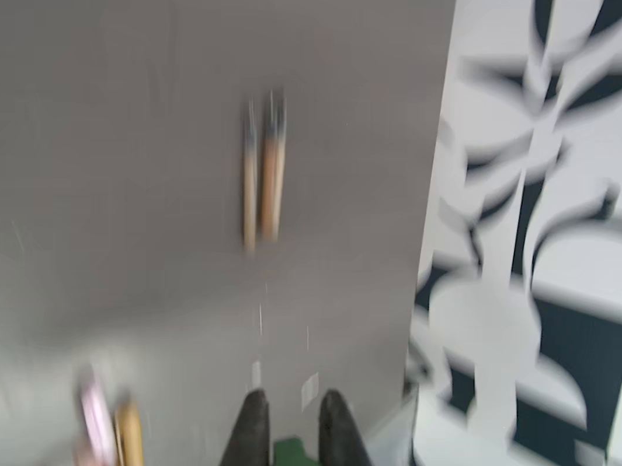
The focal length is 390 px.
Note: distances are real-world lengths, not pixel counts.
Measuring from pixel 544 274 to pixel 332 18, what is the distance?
0.51 metres

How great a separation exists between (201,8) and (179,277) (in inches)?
8.02

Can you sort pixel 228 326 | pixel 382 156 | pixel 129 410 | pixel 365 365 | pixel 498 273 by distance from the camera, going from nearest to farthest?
pixel 129 410 < pixel 228 326 < pixel 382 156 < pixel 365 365 < pixel 498 273

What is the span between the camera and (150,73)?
0.27 m

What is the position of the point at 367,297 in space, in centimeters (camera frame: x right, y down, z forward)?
(8.1, 8.4, 58.9)

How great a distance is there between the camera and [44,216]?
0.24m

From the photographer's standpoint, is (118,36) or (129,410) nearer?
(118,36)

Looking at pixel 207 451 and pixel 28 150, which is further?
pixel 207 451

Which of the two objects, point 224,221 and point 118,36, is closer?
point 118,36

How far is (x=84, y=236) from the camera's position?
0.851 feet

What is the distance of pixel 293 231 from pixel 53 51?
0.27 meters

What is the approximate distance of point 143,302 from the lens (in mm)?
306

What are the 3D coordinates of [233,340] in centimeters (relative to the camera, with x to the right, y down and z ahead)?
(-7.7, 9.7, 39.2)

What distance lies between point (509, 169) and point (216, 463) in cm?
58.4

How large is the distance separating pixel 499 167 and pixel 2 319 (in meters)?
0.68

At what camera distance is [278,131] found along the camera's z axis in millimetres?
369

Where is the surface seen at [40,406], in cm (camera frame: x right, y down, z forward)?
(-18.2, 10.7, 26.4)

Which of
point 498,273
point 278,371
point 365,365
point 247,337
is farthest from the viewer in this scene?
point 498,273

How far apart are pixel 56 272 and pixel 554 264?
2.197ft

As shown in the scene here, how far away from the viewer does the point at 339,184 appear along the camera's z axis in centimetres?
47.5

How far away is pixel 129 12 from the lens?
0.810 feet

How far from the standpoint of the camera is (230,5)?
1.002 feet

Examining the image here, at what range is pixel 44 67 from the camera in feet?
0.71
